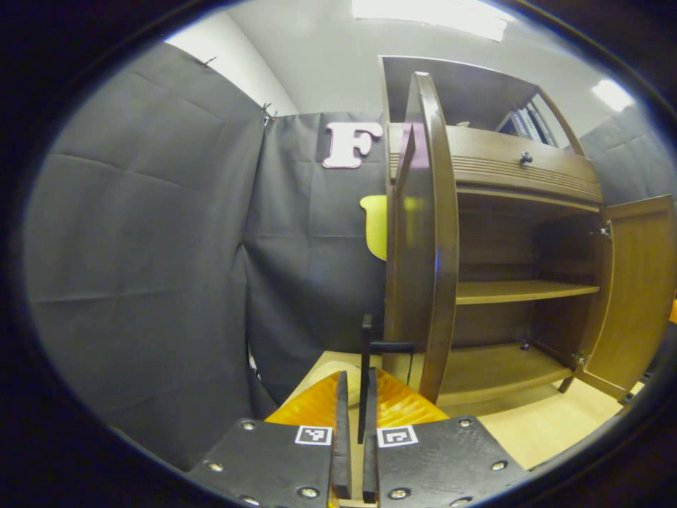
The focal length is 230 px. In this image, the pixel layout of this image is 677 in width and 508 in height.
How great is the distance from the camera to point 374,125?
3.550ft

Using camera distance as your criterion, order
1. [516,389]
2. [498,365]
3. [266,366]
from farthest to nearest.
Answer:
[266,366]
[498,365]
[516,389]

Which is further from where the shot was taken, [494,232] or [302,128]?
[302,128]

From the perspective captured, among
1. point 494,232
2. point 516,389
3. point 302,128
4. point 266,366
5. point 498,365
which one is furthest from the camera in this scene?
point 302,128

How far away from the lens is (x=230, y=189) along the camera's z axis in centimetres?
90.9

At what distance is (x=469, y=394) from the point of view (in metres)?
0.38

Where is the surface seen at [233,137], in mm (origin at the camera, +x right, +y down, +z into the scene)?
(-544, -665, 908)

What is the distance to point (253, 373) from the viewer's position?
2.926ft

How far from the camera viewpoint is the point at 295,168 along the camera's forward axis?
42.34 inches

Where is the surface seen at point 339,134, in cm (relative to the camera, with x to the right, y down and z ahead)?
(-0.7, -75.4, 109.4)

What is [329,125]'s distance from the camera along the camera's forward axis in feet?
3.66

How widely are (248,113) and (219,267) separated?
39.34 inches

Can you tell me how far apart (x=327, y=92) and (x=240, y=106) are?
193.1 cm

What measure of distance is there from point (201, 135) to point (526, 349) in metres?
1.64

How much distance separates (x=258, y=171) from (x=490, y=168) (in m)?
1.06

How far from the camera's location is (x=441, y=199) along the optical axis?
0.12 meters

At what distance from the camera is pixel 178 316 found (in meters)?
0.61

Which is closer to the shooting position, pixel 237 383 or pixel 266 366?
pixel 237 383

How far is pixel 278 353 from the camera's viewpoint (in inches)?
38.29

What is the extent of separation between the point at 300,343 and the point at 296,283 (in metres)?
0.32

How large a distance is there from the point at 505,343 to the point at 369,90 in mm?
3109

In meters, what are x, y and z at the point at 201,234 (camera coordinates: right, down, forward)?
(-0.533, -0.086, 0.758)

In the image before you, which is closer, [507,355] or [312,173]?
[507,355]
